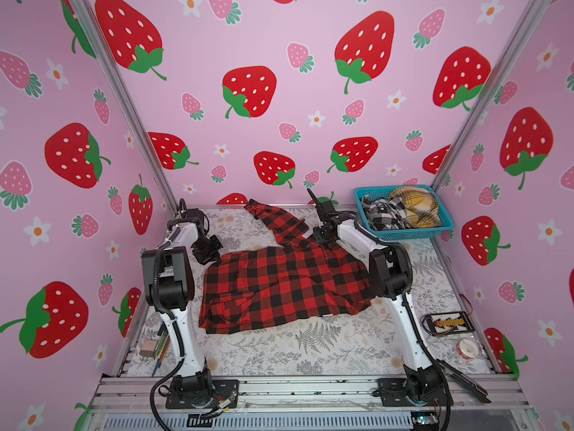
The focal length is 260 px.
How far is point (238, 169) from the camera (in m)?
1.119
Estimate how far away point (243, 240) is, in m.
1.115
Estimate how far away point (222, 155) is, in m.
1.067
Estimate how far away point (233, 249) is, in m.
1.086
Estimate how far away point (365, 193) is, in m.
1.172
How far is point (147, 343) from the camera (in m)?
0.830
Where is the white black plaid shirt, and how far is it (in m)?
(385, 214), 1.063 m
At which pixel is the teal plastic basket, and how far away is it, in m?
(398, 211), 1.102 m
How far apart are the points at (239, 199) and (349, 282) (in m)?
0.628
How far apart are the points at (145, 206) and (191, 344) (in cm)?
63.7
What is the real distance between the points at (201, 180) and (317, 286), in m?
0.680
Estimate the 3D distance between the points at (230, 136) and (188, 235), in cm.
47.6
